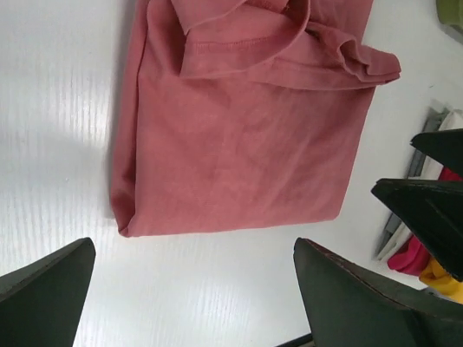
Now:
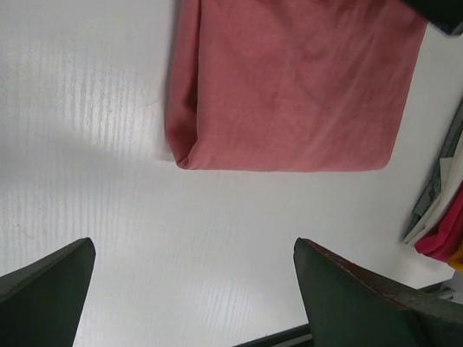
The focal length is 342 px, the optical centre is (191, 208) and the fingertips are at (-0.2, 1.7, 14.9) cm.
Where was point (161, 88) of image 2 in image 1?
[104, 163]
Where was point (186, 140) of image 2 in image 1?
[127, 211]
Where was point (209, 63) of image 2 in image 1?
[146, 144]
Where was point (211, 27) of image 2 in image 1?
[149, 111]
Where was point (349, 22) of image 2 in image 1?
[291, 94]
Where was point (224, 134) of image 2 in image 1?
[163, 206]
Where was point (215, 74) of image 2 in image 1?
[152, 153]
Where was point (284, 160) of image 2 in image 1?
[229, 222]
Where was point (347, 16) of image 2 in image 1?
[288, 90]
